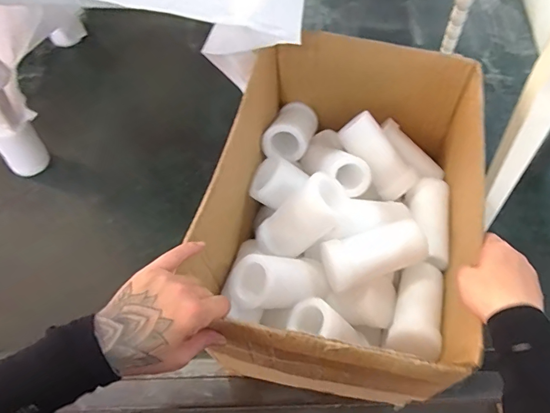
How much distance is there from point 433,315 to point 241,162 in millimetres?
319

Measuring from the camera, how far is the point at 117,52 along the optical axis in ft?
3.853

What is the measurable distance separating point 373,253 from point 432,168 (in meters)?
0.229

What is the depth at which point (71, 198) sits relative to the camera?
953mm

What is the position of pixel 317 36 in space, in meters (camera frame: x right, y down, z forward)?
(0.066, -0.246, 0.630)

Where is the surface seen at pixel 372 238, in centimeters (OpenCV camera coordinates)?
(13.0, 4.2, 54.5)

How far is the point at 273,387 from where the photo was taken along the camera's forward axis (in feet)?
2.281

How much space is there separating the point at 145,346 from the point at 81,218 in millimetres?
622

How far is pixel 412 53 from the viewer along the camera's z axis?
604 mm

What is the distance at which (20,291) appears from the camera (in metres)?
0.915

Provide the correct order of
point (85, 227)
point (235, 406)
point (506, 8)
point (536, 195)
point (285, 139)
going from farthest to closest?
point (506, 8), point (85, 227), point (536, 195), point (235, 406), point (285, 139)

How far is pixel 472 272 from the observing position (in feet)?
1.306

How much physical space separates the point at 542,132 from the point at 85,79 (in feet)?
3.486

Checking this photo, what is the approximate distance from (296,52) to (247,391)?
54.7cm

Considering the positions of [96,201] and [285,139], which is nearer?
[285,139]

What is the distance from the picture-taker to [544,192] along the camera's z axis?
0.836 meters

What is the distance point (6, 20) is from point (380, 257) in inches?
31.00

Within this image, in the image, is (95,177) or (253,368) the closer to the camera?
(253,368)

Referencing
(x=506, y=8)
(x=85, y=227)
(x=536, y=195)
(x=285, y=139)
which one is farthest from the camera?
(x=506, y=8)

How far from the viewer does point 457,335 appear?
46.8 centimetres

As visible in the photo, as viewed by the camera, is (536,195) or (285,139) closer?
(285,139)

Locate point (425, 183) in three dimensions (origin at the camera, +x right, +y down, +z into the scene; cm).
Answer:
(22.9, -3.4, 62.0)

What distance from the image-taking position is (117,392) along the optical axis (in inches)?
28.94
